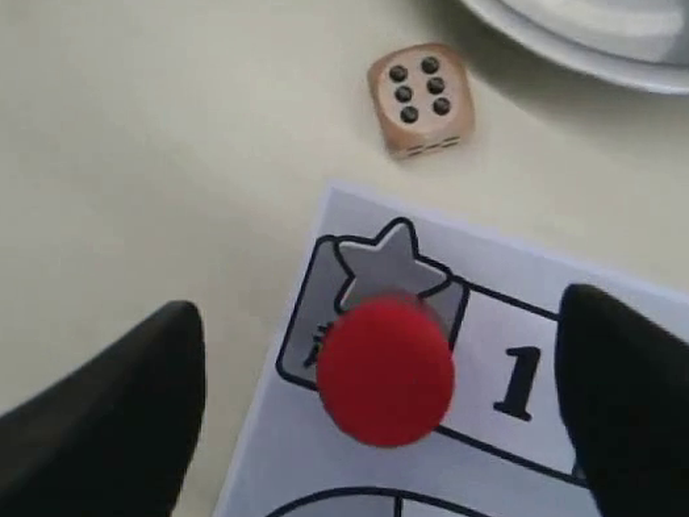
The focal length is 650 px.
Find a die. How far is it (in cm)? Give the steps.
Pixel: (421, 91)
Edges: (375, 111), (468, 88)
Span in pixels = sqrt((468 - 375)**2 + (111 - 88)**2) = 96 px
Real span ~ 2.9 cm
Distance = focal length * real span / span in pixels = 650 * 2.9 / 96 = 19.6 cm
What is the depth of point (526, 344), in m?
0.210
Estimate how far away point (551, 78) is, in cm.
22.1
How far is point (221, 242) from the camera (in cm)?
22.3
